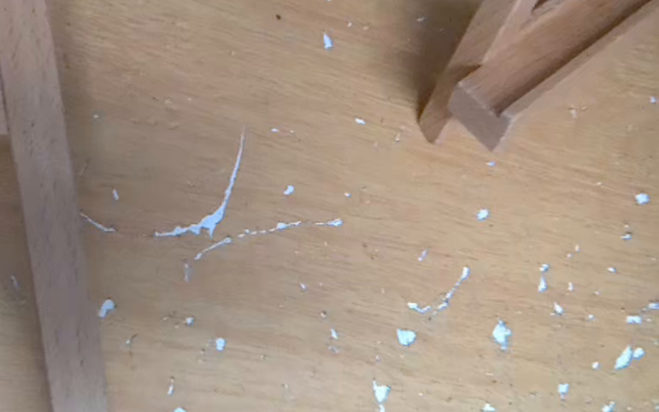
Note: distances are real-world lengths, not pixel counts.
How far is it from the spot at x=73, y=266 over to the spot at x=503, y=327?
It's about 0.197 m.

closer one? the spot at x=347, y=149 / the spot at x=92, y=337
That's the spot at x=92, y=337.

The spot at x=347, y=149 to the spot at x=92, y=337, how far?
roughly 0.136 m

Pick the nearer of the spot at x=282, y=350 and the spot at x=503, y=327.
That's the spot at x=282, y=350.

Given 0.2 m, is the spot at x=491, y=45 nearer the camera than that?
No.

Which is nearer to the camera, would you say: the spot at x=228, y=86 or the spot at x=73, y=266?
The spot at x=73, y=266 is nearer the lens.

